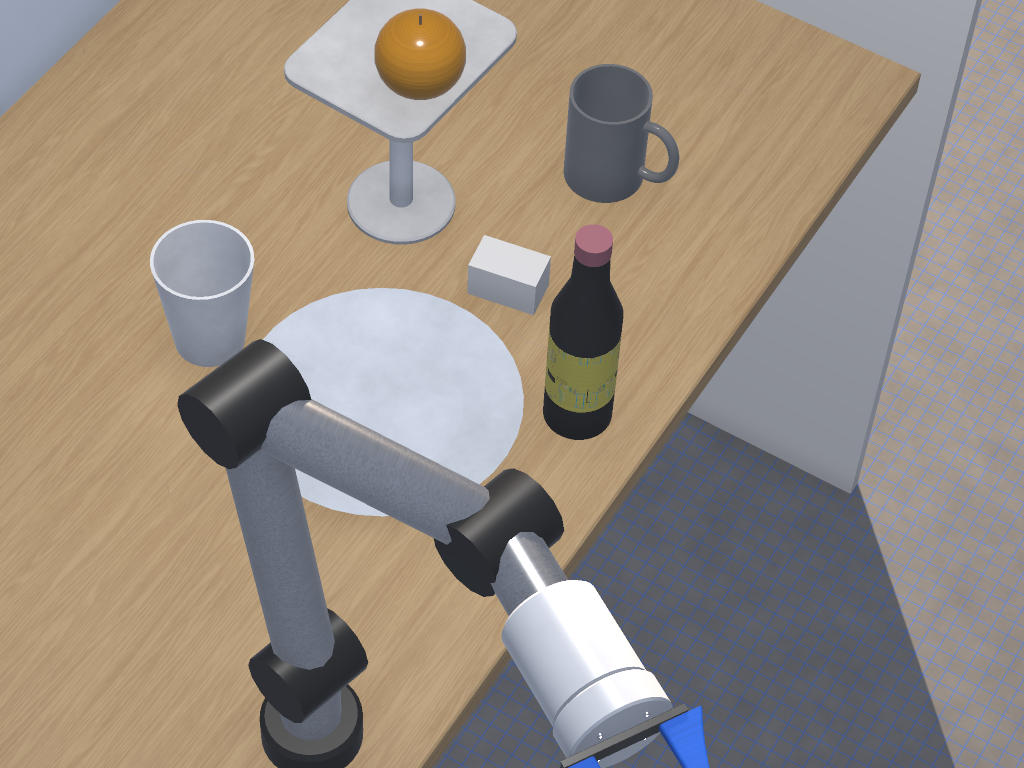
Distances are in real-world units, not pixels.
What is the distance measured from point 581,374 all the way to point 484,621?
0.219m

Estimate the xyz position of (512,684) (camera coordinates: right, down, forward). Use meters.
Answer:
(0.001, 0.354, 2.942)

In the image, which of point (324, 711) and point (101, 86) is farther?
point (101, 86)

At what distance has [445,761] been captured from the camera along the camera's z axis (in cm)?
287.7

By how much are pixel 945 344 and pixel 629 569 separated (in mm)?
557

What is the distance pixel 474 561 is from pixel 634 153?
687 mm

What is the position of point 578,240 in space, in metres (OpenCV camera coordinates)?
(0.052, -0.113, 1.970)

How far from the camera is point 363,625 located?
2.019m

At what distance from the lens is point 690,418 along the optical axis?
3.186m

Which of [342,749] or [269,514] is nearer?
[269,514]

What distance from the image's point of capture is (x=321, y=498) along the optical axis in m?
2.075

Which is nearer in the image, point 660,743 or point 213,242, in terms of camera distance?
point 213,242

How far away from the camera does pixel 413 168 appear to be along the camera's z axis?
2308mm

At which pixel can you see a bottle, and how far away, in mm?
(584, 342), 2030 mm

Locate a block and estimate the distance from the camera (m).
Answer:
(508, 275), 2.193 m

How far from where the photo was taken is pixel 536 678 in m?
1.617

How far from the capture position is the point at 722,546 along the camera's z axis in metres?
3.070

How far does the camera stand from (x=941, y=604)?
3.030 m

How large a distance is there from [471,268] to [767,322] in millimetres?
845
